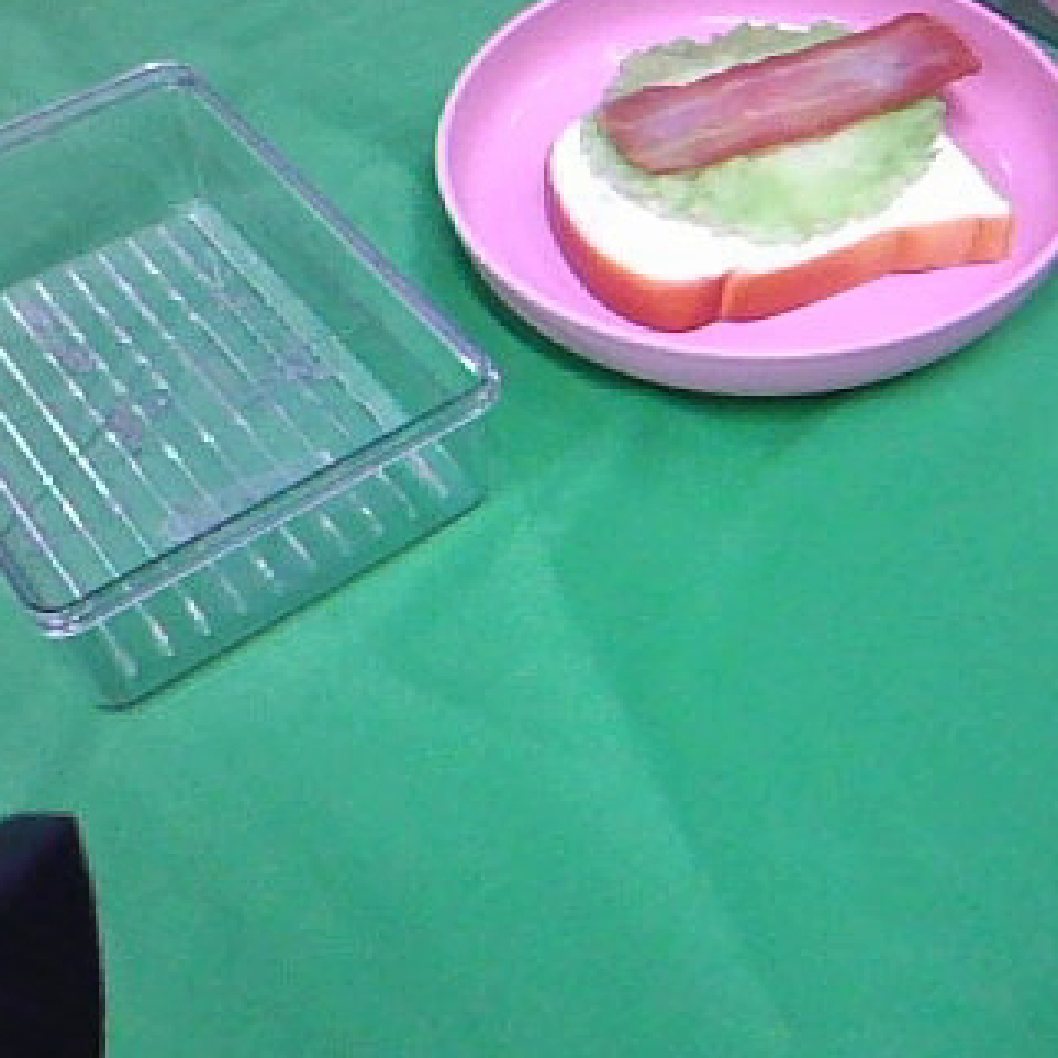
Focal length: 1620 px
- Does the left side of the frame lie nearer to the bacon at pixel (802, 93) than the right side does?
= no
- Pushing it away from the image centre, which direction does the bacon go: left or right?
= right
